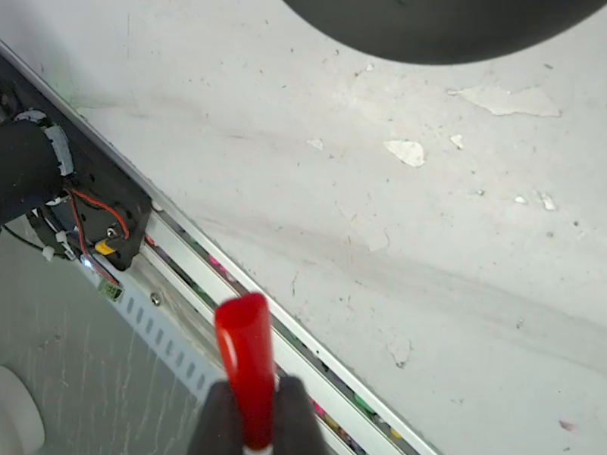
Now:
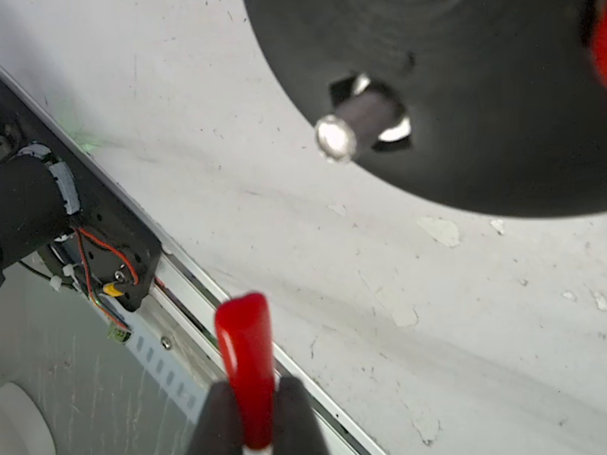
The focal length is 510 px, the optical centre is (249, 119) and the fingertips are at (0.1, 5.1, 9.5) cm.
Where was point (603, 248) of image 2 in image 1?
[547, 151]
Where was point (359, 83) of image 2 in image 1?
out of view
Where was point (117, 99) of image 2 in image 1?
[111, 59]
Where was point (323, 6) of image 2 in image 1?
out of view
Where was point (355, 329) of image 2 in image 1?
[333, 260]
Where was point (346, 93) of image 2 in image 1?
out of view
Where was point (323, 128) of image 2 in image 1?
out of view
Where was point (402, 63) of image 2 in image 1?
out of view
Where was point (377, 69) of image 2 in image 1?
out of view
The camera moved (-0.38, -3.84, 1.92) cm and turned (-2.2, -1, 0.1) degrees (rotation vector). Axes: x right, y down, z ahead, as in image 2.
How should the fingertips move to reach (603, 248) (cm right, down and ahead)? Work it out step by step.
Match in image 1: (547, 151)
Lens distortion: small
With the camera's turn undone = (547, 151) rotated by (2.2, 1, -0.1) degrees = (559, 131)
Parallax in y = 131 - 248 = -117 px
Pixels from centre = 131 - 119 = 12 px
Depth = (focal length · move down - pixels from centre · move ahead) / parallax = (510 · (-3.84) - 12 · 1.92) / (-117) = (-1958.4 - 23.04) / (-117) = -1981.44 / (-117) = 16.9 cm
Right of the camera ≈ 11.8 cm
Down from the camera ≈ 4.0 cm
From the fingertips = (right, down, depth) - fingertips = (11.8, 4.0, 16.9) - (0.1, 5.1, 9.5) = (11.7, -1.1, 7.4) cm
Between the fingers? no
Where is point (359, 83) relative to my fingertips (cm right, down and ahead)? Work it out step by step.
Match in image 1: out of view, so can't triangulate
Estimated depth ≈ 8.4 cm
Right of the camera = (x - centre x) · depth / focal length = (359 - 249) · 8.4 / 510 = 1.8 cm
Down from the camera = (y - centre y) · depth / focal length = (83 - 119) · 8.4 / 510 = -0.6 cm
From the fingertips = (right, down, depth) - fingertips = (1.8, -0.6, 8.4) - (0.1, 5.1, 9.5) = (1.7, -5.7, -1.1) cm
Between the fingers? no
